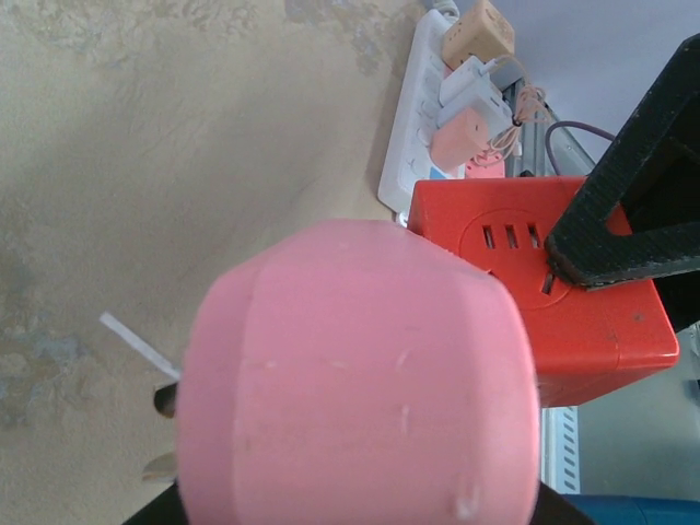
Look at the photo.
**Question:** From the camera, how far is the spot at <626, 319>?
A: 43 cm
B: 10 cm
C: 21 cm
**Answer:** B

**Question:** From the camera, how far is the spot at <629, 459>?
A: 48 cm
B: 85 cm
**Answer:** A

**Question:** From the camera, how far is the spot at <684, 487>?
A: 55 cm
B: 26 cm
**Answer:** A

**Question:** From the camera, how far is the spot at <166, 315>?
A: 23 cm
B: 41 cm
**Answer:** A

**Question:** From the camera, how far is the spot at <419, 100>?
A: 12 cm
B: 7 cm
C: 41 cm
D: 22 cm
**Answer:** C

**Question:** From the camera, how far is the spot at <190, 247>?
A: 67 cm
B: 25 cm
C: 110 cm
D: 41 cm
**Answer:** B

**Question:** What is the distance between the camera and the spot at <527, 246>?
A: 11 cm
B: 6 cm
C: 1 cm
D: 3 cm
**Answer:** A

